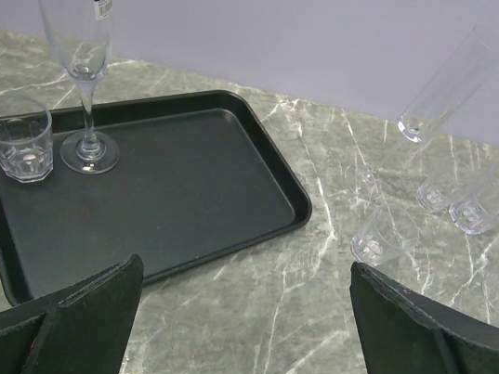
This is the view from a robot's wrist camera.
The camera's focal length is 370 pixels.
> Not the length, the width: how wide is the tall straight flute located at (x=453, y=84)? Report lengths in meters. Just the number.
0.047
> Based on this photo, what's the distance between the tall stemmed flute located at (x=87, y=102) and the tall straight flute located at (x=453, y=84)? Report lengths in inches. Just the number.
15.4
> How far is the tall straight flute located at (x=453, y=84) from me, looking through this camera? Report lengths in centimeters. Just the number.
39.8
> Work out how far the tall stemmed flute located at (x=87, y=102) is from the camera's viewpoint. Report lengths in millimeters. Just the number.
368
